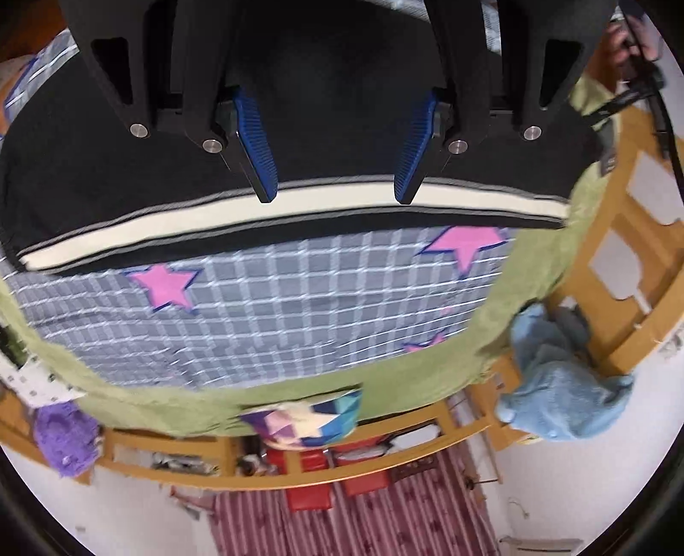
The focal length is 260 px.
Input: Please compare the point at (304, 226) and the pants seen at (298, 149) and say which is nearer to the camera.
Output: the pants seen at (298, 149)
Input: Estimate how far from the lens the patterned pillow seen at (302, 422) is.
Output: around 65.2 centimetres
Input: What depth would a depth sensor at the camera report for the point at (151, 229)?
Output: around 24.0 centimetres
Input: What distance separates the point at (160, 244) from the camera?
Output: around 25.4 centimetres
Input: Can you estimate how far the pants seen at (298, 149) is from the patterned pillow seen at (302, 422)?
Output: around 70.9 centimetres
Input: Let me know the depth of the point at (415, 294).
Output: around 43.1 centimetres
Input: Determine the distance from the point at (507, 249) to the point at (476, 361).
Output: around 61.1 centimetres
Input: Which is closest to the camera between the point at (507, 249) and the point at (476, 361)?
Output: the point at (507, 249)
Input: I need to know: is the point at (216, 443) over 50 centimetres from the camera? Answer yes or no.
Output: yes
